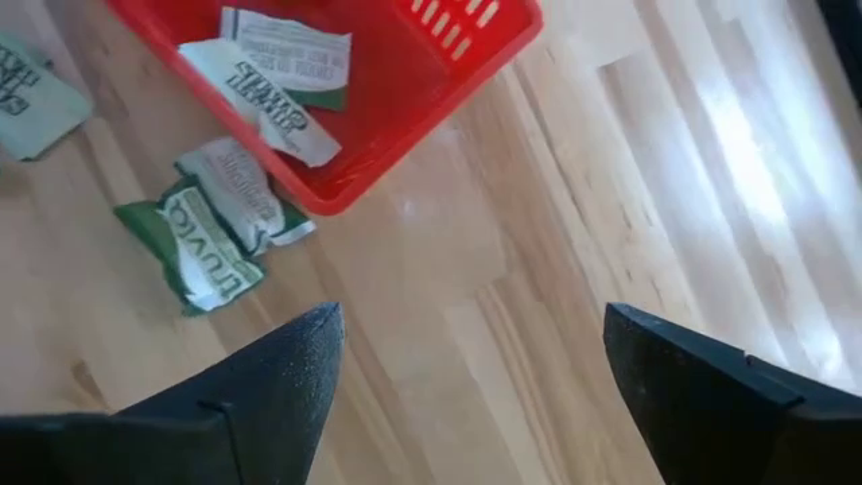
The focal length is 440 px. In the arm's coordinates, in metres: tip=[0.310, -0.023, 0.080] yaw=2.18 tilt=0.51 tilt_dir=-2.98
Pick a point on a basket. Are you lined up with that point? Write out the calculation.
Basket: pixel (391, 101)
Where the gripper would land: (414, 303)
Gap right in the picture ≈ -0.013 m
Gap up in the picture ≈ 0.091 m
Picture right, in the arm's axes = (cos(yaw), sin(yaw)) = (cos(2.18), sin(2.18)) = (-0.572, 0.820)
Picture up, in the arm's axes = (-sin(yaw), cos(yaw)) = (-0.820, -0.572)
Move = gap right * picture right + gap up * picture up = -0.013 * (-0.572, 0.820) + 0.091 * (-0.820, -0.572) = (-0.067, -0.063) m
Goal = tip + move = (0.310, -0.023) + (-0.067, -0.063) = (0.243, -0.086) m
Distance to move = sqrt((-0.067)^2 + (-0.063)^2) = 0.092 m
Lined up (within 0.02 m)? 0.092 >= 0.02, so no
